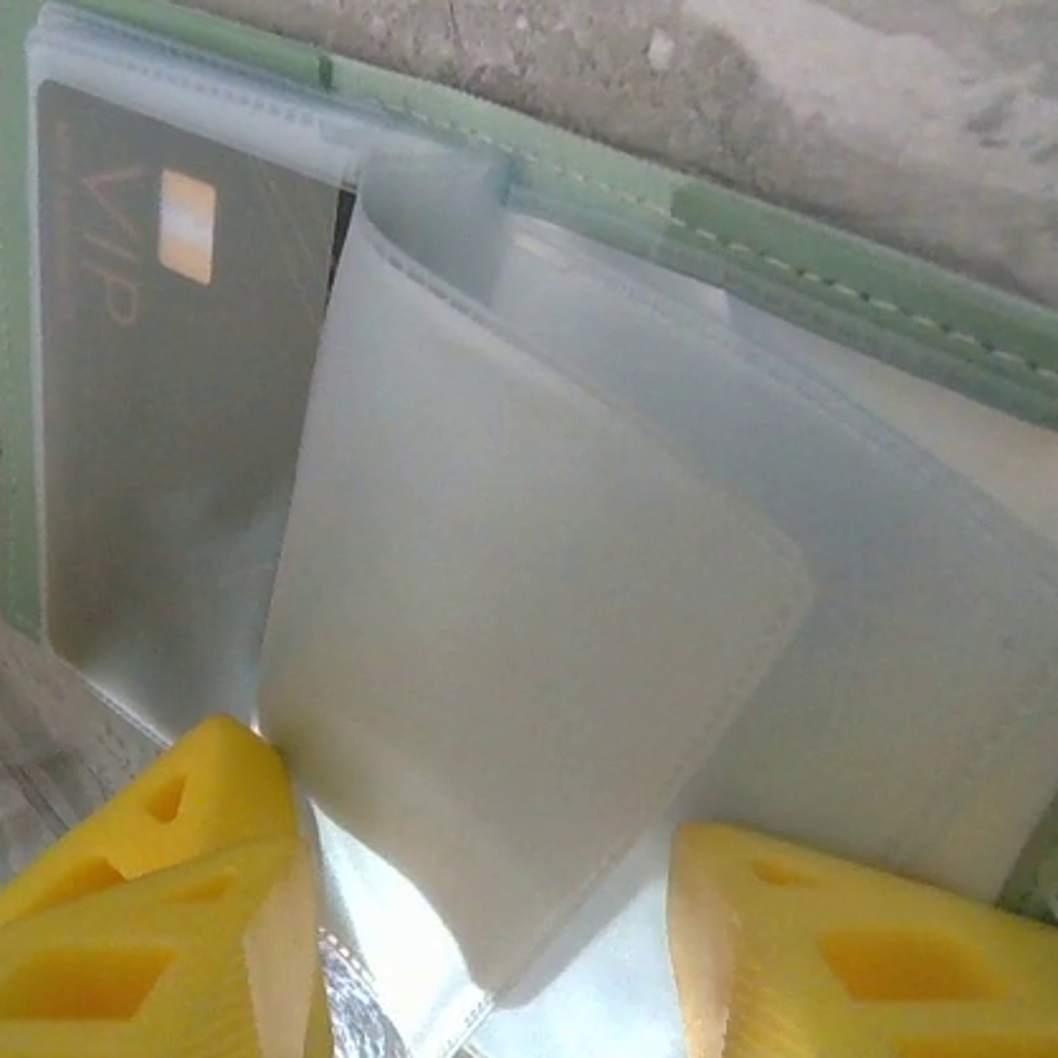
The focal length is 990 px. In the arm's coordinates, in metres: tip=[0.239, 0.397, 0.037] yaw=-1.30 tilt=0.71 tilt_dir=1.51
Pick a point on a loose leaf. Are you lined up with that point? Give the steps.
Loose leaf: pixel (530, 654)
Where the gripper would land if lowered vertically: (544, 837)
Offset right in the picture ~ 0.000 m
Offset up in the picture ~ 0.020 m
Picture right, in the arm's axes = (cos(yaw), sin(yaw)) = (cos(-1.30), sin(-1.30)) = (0.267, -0.964)
Picture up, in the arm's axes = (-sin(yaw), cos(yaw)) = (0.964, 0.267)
Move = offset right * picture right + offset up * picture up = 0.000 * (0.267, -0.964) + 0.020 * (0.964, 0.267) = (0.019, 0.005) m
Target = tip + move = (0.239, 0.397) + (0.019, 0.005) = (0.258, 0.402) m
Length of the move = sqrt(0.019**2 + 0.005**2) = 0.01965 m
Lined up (within 0.02 m)? 0.01965 < 0.02, so yes
